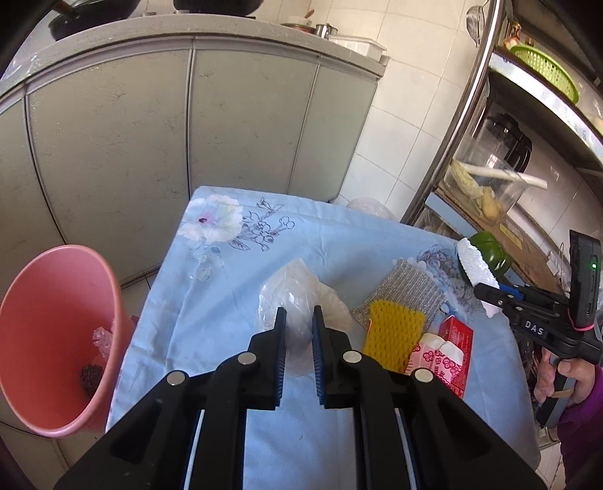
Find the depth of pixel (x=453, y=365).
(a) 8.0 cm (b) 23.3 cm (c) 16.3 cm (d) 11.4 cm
c
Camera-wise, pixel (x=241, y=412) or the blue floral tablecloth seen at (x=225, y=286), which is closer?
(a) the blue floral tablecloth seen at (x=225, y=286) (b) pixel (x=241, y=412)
b
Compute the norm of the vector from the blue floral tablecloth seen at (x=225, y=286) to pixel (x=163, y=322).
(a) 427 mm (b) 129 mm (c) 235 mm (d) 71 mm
d
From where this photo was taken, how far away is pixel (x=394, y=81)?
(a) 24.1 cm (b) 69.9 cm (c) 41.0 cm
b
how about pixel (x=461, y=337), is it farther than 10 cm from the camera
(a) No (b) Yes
b
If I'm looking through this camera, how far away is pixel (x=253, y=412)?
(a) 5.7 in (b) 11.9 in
a
